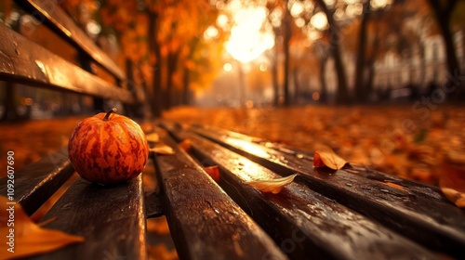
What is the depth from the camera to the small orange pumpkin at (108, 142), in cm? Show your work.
Opposite edges: (67, 147), (149, 147)
Real size across the view ≈ 9.1 cm
Size in the image = 149 − 67 = 82 px
Focal length ≈ 360 px
Distance from the camera = focal length × real size ÷ size in the image = 360 × 9.1 ÷ 82 = 40.0 cm
